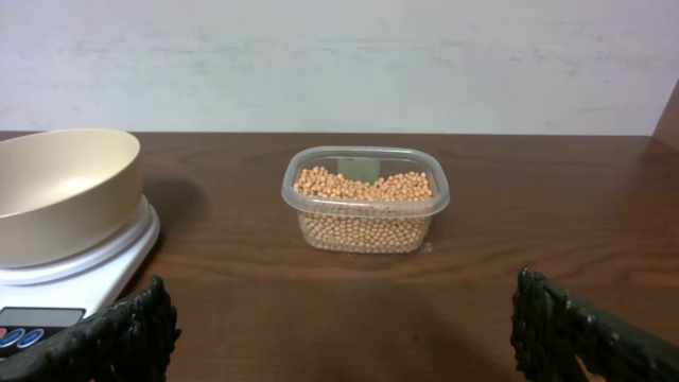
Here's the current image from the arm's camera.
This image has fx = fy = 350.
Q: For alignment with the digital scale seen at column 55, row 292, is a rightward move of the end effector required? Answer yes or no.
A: no
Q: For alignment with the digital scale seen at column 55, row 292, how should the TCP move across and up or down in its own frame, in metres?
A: You'd move 0.231 m left and 0.121 m down.
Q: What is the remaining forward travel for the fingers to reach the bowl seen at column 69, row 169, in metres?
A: Approximately 0.270 m.
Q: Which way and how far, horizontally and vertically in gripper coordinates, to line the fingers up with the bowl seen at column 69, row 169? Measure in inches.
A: Move 11.4 in left and 2.4 in down.
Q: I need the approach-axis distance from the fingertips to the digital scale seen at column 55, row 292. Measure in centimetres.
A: 14.5 cm.
